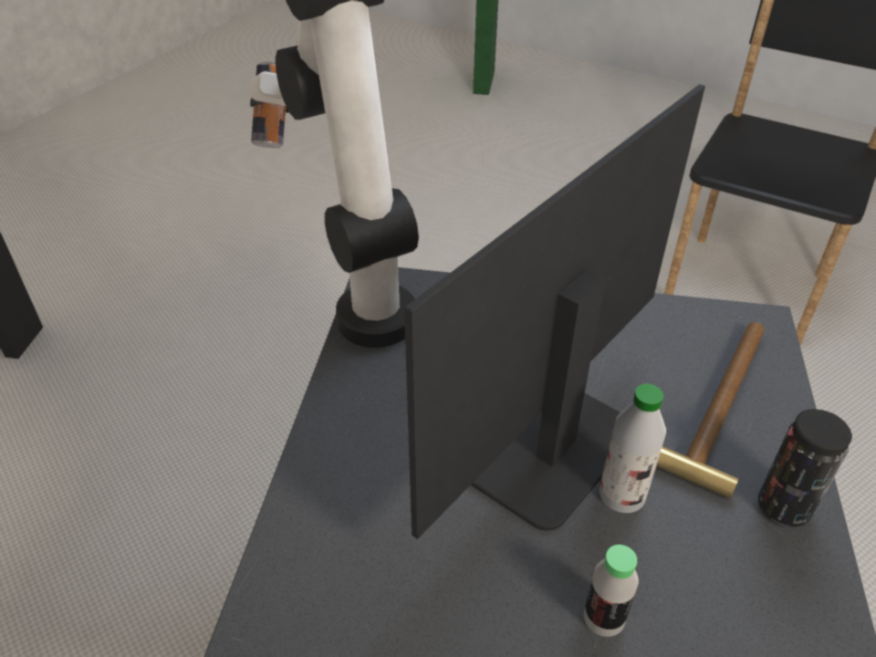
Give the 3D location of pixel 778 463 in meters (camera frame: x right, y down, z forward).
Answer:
(0.390, 0.154, 0.906)

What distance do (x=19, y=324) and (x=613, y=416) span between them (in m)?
1.821

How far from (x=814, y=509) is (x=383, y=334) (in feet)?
1.969

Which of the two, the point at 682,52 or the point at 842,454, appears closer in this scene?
the point at 842,454

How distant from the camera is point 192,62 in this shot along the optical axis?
3.684m

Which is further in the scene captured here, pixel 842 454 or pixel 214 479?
pixel 214 479

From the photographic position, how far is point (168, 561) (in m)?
1.758

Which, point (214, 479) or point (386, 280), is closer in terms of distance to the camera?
point (386, 280)

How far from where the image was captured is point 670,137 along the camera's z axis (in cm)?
88.6

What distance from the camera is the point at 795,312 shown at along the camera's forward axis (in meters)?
2.391

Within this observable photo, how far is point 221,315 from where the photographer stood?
2371 mm

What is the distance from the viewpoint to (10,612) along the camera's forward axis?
166.8 cm

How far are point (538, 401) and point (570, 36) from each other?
3159mm

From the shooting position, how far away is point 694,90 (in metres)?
0.893

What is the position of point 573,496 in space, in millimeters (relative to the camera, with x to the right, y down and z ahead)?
(165, 205, 963)

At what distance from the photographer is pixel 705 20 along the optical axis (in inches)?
131.80

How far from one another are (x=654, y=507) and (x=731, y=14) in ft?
9.620
